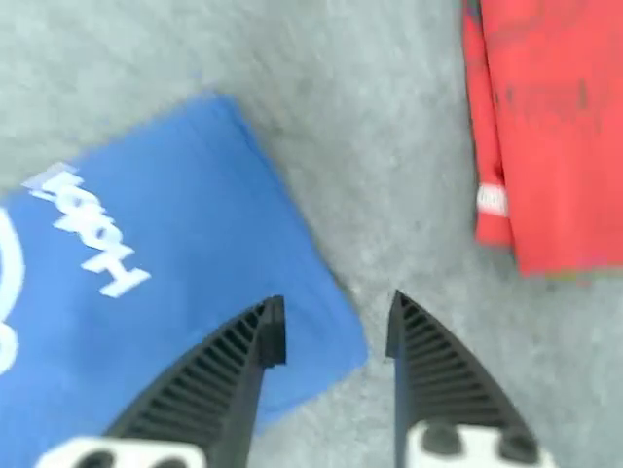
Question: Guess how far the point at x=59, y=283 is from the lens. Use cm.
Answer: I'd say 20.6 cm.

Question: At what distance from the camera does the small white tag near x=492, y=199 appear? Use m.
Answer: 0.227 m from the camera.

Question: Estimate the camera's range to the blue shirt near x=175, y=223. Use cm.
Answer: Roughly 21.5 cm.

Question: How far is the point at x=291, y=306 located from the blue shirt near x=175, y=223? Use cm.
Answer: They're about 7.0 cm apart.

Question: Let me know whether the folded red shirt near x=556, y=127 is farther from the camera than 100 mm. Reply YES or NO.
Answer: YES.

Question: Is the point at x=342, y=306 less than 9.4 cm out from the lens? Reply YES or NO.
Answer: NO.

